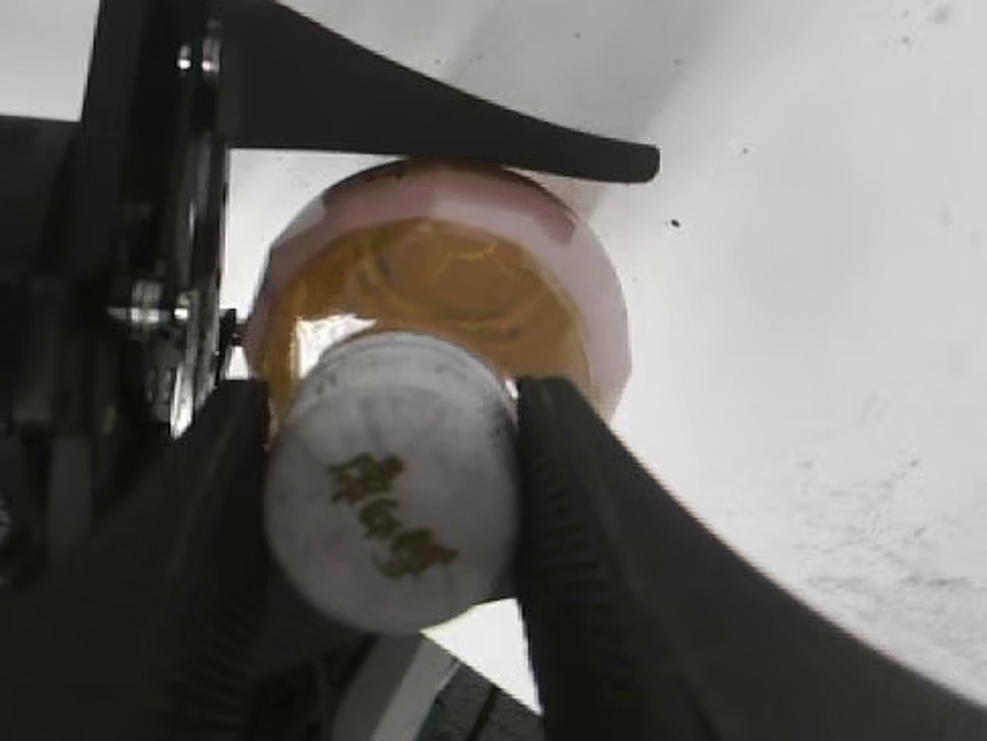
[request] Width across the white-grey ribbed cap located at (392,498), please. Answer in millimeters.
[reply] The real width of the white-grey ribbed cap located at (392,498) is roughly 27 millimeters.
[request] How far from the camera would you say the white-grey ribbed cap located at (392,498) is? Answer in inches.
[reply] The white-grey ribbed cap located at (392,498) has a depth from the camera of 4.1 inches.
